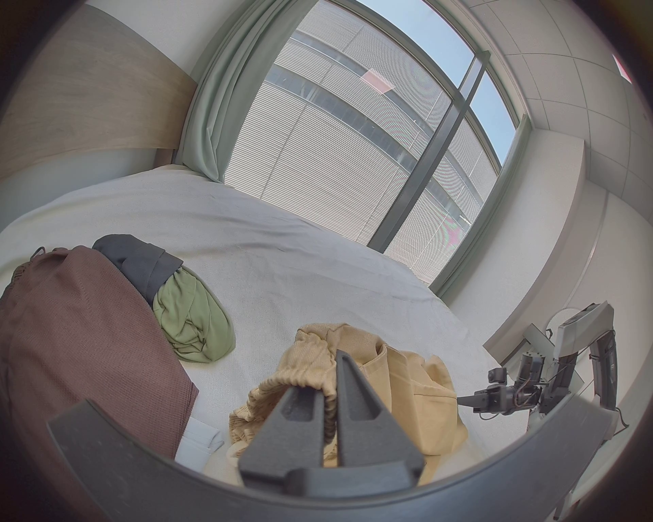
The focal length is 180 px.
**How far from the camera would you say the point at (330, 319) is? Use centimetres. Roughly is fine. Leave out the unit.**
38

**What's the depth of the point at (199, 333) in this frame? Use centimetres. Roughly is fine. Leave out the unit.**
18

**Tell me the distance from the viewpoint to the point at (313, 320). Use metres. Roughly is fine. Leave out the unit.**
0.35

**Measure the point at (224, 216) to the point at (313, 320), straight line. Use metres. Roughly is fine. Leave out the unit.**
0.45

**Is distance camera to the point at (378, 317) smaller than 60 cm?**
yes

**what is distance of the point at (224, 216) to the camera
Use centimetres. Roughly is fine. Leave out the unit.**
52

